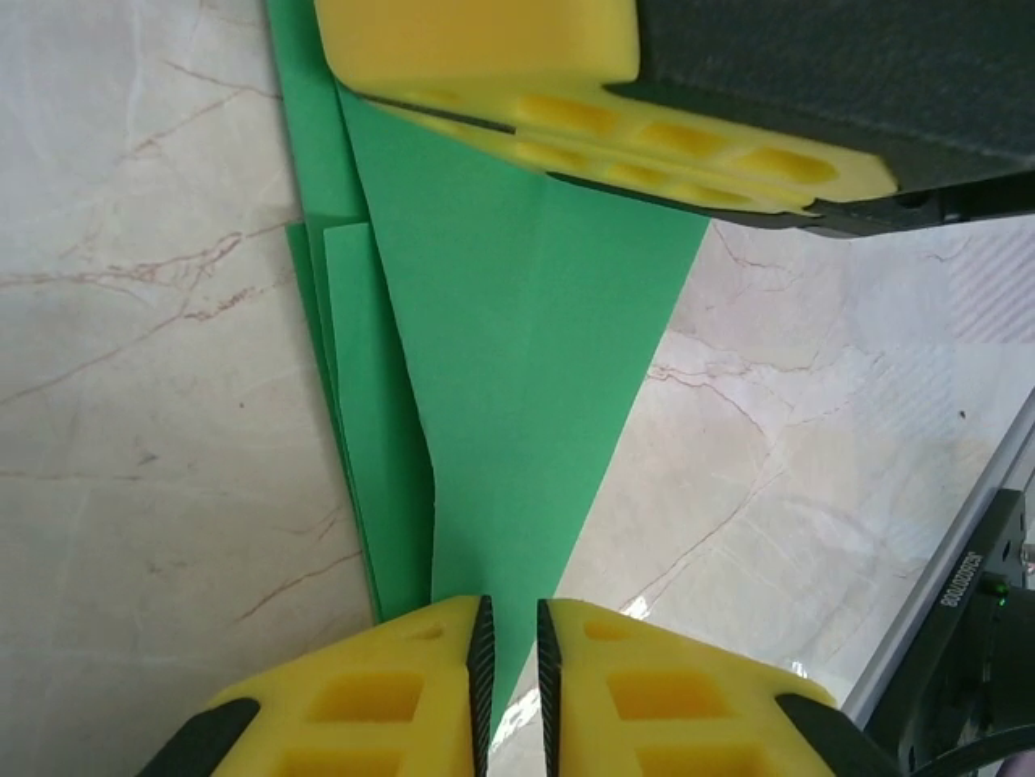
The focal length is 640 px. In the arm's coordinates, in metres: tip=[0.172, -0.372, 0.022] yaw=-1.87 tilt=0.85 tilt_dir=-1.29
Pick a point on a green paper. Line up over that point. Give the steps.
Green paper: at (518, 373)
Spot straight below the gripper: (482, 618)
Offset right in the image ~ 0.005 m
Offset up in the image ~ 0.037 m
Image right, in the arm's axes = (cos(yaw), sin(yaw)) = (cos(-1.87), sin(-1.87)) = (-0.295, -0.956)
Image up, in the arm's axes = (-sin(yaw), cos(yaw)) = (0.956, -0.295)
Move = offset right * image right + offset up * image up = 0.005 * (-0.295, -0.956) + 0.037 * (0.956, -0.295) = (0.034, -0.016) m
Goal = tip + move = (0.172, -0.372) + (0.034, -0.016) = (0.206, -0.388) m
Distance to move = sqrt(0.034**2 + (-0.016)**2) = 0.038 m
Lined up before moving (within 0.02 m)? 0.038 >= 0.02, so no
